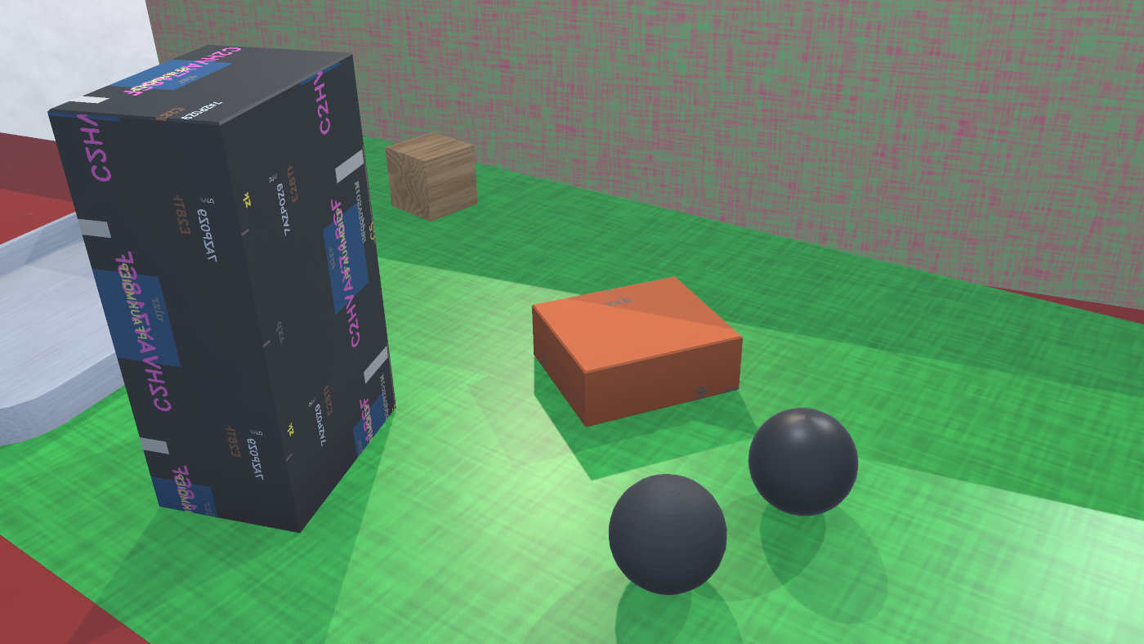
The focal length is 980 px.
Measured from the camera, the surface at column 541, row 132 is 1013 millimeters away.
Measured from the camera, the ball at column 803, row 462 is 370 millimeters away.
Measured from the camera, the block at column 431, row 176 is 649 millimeters away.
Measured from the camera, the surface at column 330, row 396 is 400 millimeters away.
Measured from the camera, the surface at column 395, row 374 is 492 millimeters away.
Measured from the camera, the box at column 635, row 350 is 450 millimeters away.
